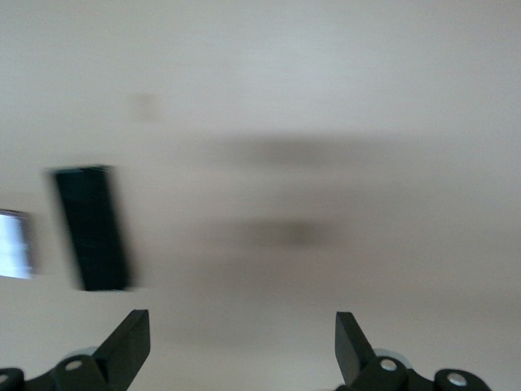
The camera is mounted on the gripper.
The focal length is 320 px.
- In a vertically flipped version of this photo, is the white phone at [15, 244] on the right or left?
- Left
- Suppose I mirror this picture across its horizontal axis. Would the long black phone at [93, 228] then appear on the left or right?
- Left
